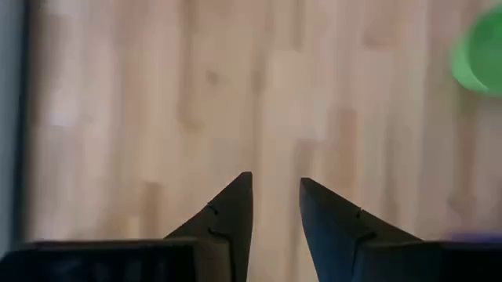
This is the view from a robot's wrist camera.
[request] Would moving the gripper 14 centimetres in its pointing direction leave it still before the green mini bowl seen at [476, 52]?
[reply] yes
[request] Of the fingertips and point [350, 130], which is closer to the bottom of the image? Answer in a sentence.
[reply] The fingertips are nearer the bottom of the image than point [350, 130].
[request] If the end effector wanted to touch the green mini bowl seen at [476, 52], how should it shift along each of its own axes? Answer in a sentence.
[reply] Using the gripper's own axes, the move from the fingertips to the green mini bowl seen at [476, 52] is 0.270 metres to the right, 0.055 metres up and 0.241 metres forward.
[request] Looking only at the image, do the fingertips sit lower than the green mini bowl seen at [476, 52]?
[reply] Yes.
